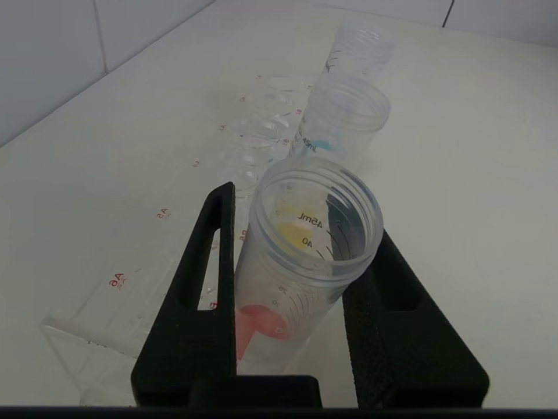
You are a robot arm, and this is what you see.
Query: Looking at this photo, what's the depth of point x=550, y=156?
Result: 38.6 centimetres.
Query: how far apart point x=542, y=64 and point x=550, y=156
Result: 28.1 centimetres.
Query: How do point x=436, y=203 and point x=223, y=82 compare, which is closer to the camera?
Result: Point x=436, y=203.
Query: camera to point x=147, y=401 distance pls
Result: 6.3 centimetres.
